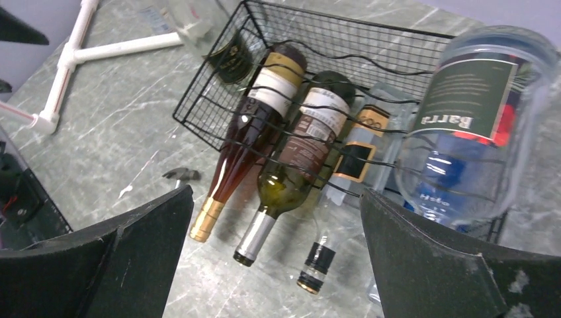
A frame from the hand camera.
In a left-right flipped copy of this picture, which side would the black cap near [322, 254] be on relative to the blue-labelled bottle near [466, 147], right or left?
right
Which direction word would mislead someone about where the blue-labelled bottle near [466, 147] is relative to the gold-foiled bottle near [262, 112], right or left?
left
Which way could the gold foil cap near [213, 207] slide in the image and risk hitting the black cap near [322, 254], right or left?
right
